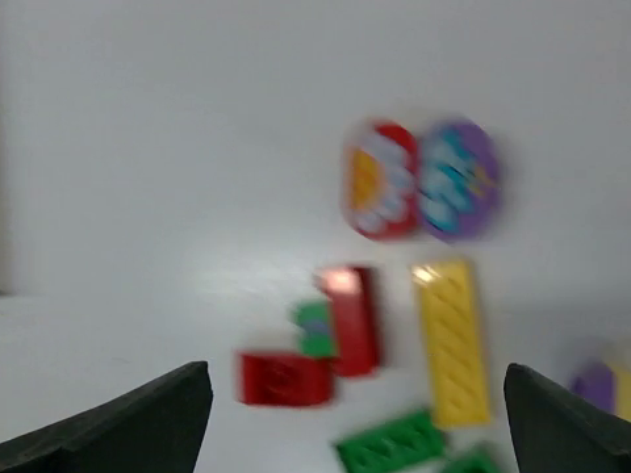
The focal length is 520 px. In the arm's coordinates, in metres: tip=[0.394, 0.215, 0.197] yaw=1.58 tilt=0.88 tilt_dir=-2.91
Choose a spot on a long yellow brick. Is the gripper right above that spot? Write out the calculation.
Long yellow brick: pixel (452, 340)
Going straight down, the gripper lands at: (439, 338)
Error right in the picture ≈ 0.008 m
Error up in the picture ≈ -0.001 m
Picture right, in the arm's axes = (cos(yaw), sin(yaw)) = (cos(1.58), sin(1.58)) = (-0.009, 1.000)
Picture up, in the arm's axes = (-sin(yaw), cos(yaw)) = (-1.000, -0.009)
Move = error right · picture right + error up · picture up = 0.008 · (-0.009, 1.000) + (-0.001) · (-1.000, -0.009) = (0.001, 0.008) m
Target = tip + move = (0.394, 0.215) + (0.001, 0.008) = (0.395, 0.223) m
Length of the move = √(0.001² + 0.008²) = 0.008 m
Lined up (within 0.02 m)? 0.008 < 0.02, so yes
